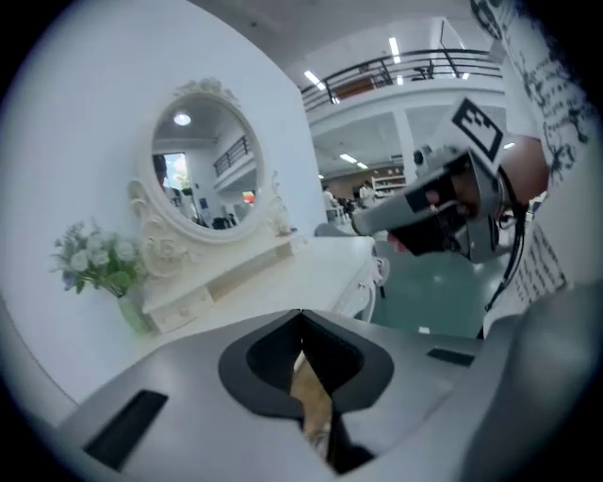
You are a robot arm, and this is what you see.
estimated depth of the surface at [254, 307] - 353mm
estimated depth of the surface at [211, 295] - 404mm
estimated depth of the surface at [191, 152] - 403mm
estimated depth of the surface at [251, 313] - 332mm
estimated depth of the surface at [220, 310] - 349mm
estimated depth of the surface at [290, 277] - 484mm
